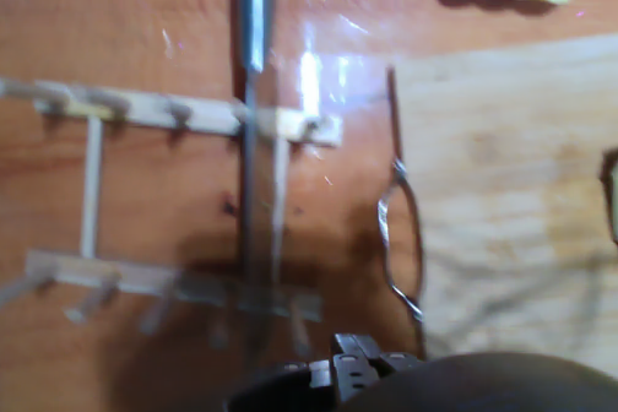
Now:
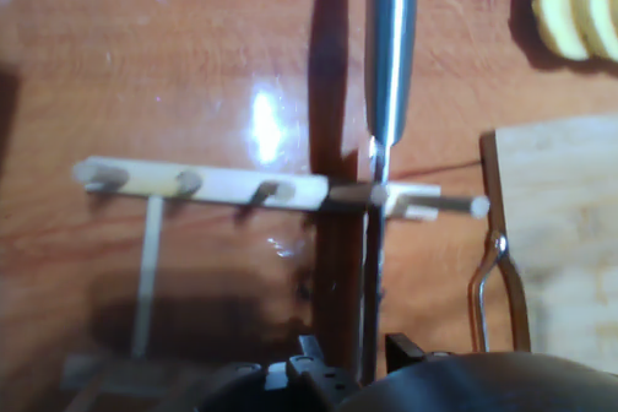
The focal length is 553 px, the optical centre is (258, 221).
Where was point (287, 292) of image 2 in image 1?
[214, 207]
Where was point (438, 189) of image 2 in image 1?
[339, 117]
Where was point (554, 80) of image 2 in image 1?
[461, 16]
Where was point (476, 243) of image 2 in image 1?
[382, 169]
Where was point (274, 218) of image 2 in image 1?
[202, 142]
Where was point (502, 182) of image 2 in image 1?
[401, 112]
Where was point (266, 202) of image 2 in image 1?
[188, 126]
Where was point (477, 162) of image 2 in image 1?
[385, 95]
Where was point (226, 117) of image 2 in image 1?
[159, 49]
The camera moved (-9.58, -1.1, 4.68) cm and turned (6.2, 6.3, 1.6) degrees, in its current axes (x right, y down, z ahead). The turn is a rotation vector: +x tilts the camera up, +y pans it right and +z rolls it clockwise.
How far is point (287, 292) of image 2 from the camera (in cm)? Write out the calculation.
Same point in image 1: (214, 207)
Lens distortion: small
With the camera's turn undone = (214, 207) rotated by (-6.2, -6.3, -1.6) degrees = (152, 269)
Parallax in x = 152 - 287 = -135 px
Pixels from centre = 152 - 258 = -106 px
Depth = (focal length * move right - pixels from centre * move ahead) / parallax = (553 * (-9.58) - (-106) * 4.68) / (-135) = (-5297.74 - (-496.08)) / (-135) = -4801.66 / (-135) = 35.6 cm
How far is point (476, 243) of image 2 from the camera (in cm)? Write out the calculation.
Same point in image 1: (382, 169)
Lens distortion: small
With the camera's turn undone = (382, 169) rotated by (-6.2, -6.3, -1.6) degrees = (318, 227)
Parallax in x = 318 - 476 = -158 px
Pixels from centre = 318 - 258 = 60 px
Depth = (focal length * move right - pixels from centre * move ahead) / parallax = (553 * (-9.58) - 60 * 4.68) / (-158) = (-5297.74 - 280.8) / (-158) = -5578.54 / (-158) = 35.3 cm
